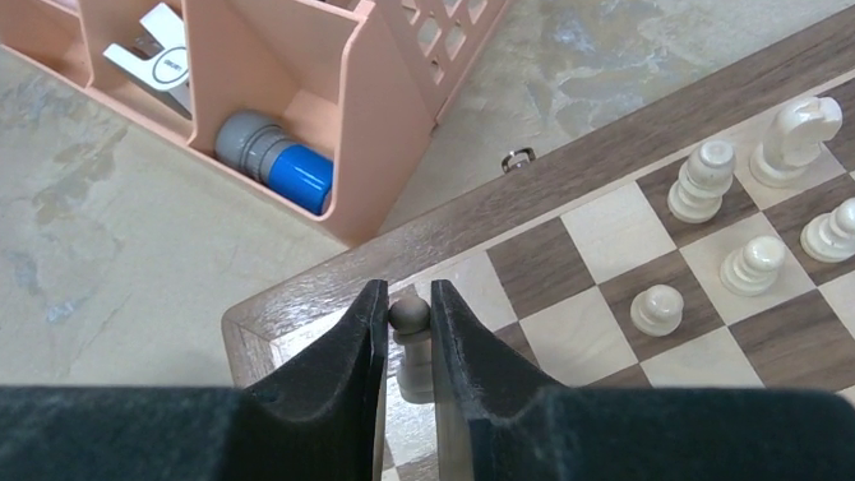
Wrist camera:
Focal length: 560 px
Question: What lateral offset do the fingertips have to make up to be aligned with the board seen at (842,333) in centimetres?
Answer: Right by 13.5 cm.

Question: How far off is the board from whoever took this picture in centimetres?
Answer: Approximately 17.1 cm.

